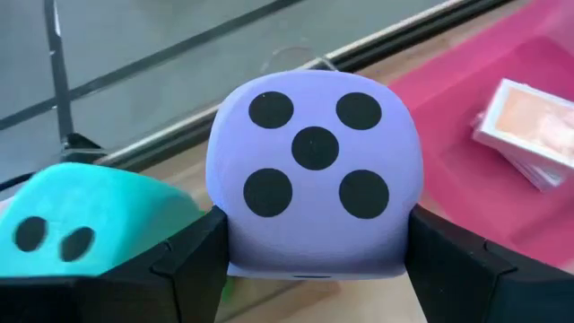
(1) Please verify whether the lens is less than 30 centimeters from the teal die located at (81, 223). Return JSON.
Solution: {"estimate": true}
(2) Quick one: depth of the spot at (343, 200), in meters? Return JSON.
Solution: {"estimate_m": 0.094}
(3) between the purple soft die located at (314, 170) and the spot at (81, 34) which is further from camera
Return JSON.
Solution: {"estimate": "spot at (81, 34)"}
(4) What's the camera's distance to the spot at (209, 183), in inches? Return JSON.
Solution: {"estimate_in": 3.9}
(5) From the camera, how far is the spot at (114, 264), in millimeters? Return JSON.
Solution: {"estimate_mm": 137}
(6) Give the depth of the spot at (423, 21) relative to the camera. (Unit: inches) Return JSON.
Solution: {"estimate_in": 13.8}
